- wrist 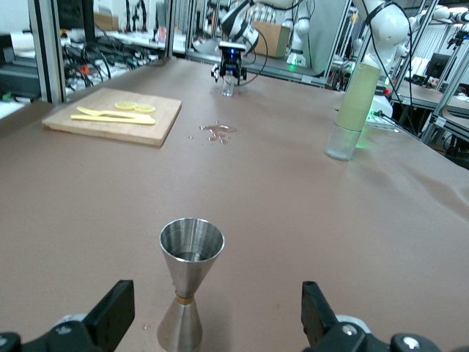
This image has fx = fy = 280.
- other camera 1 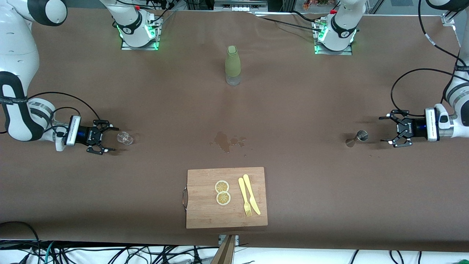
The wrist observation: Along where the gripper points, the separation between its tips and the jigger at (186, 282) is 3.9 cm.
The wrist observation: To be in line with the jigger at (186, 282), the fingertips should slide 2.7 cm to the left.
